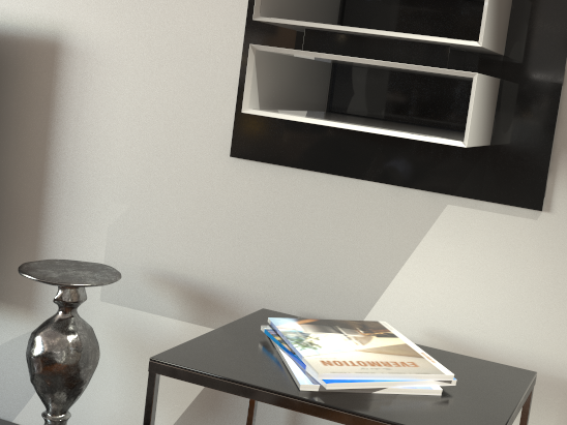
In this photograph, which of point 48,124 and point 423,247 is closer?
point 423,247

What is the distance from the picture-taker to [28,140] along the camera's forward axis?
2285 millimetres

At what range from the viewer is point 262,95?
184 cm

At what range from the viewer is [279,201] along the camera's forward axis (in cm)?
202

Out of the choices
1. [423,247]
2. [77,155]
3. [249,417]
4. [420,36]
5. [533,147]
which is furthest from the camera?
[77,155]

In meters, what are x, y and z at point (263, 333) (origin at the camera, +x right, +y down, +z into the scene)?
(-0.04, 0.24, 1.81)

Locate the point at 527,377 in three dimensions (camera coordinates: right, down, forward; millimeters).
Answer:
(465, 317, 1719)

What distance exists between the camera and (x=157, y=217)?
2.15 m

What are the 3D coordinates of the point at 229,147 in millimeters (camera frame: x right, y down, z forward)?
(-121, -147, 2059)

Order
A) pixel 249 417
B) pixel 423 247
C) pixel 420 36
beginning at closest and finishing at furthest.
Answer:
pixel 420 36 → pixel 423 247 → pixel 249 417

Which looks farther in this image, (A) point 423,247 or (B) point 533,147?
(A) point 423,247

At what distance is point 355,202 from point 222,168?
325 millimetres

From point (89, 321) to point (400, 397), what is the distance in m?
0.99

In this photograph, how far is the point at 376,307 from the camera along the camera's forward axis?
1.95 meters

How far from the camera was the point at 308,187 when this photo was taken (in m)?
1.99

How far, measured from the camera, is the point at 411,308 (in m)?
1.92

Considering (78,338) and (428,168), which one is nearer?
(428,168)

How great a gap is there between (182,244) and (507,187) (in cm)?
77

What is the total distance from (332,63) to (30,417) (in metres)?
1.16

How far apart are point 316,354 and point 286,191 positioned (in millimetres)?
502

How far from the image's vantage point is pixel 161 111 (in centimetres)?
212

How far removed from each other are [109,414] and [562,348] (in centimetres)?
110

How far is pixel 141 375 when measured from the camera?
87.0 inches
